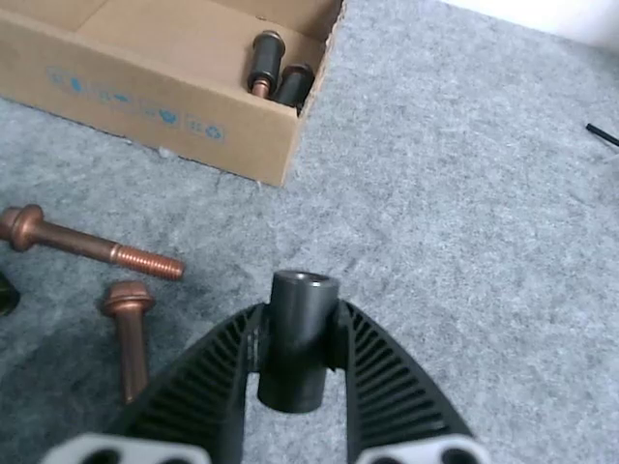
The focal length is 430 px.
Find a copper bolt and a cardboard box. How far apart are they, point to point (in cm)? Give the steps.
Copper bolt: pixel (128, 302), depth: about 17.2 cm
Cardboard box: pixel (149, 72), depth: about 19.1 cm
Difference across the image: about 9.7 cm
Depth difference = 19.1 - 17.2 = 1.9 cm
Straight-line distance = sqrt(difference across the image^2 + depth difference^2) = sqrt(9.7^2 + 1.9^2) = 9.9 cm
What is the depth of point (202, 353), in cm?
10.0
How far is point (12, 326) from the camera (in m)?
0.167
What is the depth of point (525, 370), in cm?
20.5
